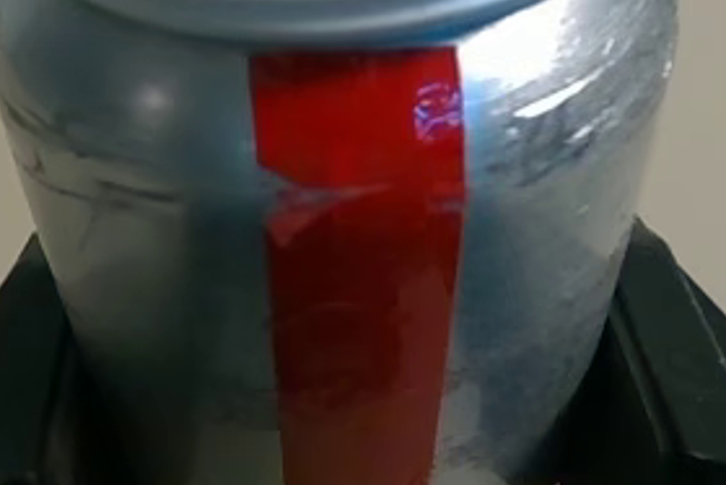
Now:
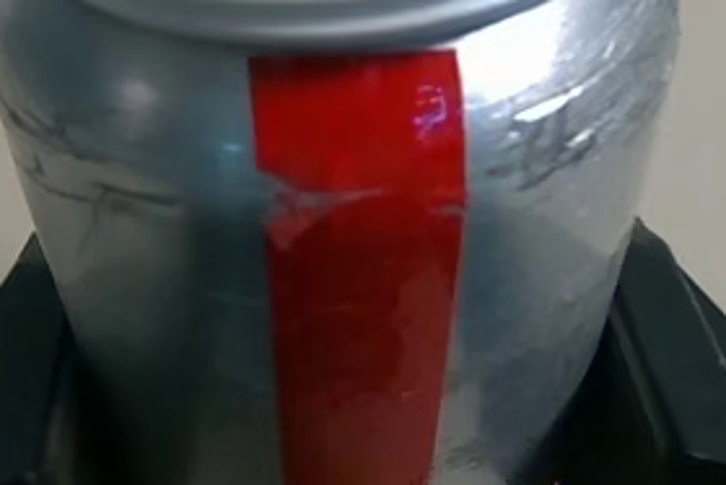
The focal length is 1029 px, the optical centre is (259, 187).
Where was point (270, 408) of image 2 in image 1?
on the gripper
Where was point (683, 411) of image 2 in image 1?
on the gripper
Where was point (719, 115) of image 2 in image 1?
hidden
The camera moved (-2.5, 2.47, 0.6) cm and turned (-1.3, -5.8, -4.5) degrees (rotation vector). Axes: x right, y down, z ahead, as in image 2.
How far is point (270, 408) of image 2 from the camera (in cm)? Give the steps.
Match in image 1: it moves with the camera, so can't triangulate
Depth ≈ 7.8 cm
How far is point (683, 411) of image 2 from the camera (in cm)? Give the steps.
Match in image 1: it moves with the camera, so can't triangulate
Depth ≈ 8.1 cm
